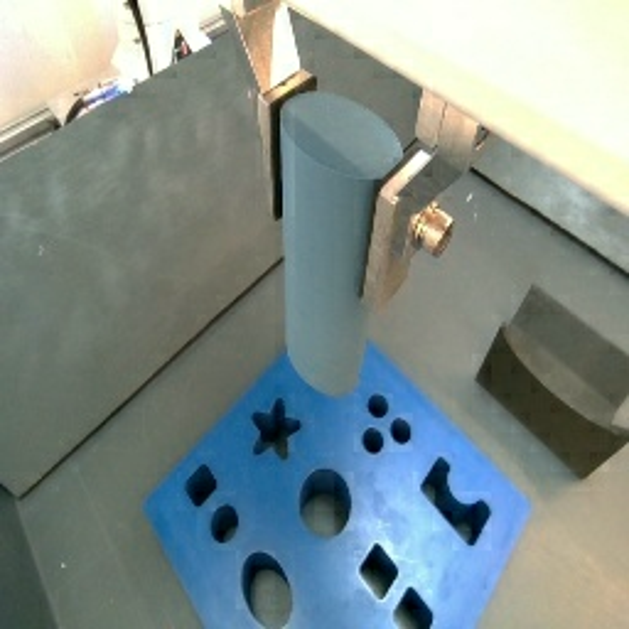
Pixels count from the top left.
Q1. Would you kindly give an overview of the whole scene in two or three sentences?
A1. Two metal gripper fingers hold an upright grey-blue piece over a blue board that has star-shaped, round, oval and four-sided cut-outs. A dark block with a curved recess rests on the grey floor to the right. Dark grey panels surround the area, and a bright, cluttered background is visible at the upper left.

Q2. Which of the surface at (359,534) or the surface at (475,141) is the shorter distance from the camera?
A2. That would be the surface at (475,141).

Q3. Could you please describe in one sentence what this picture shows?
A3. A gripper holds a smooth grey-blue column with an oval top above a blue board with variously shaped holes, inside a grey-walled area.

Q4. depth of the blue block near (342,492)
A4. About 34.6 centimetres from the camera.

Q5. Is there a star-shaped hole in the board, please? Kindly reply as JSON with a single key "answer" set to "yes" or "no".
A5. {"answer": "yes"}

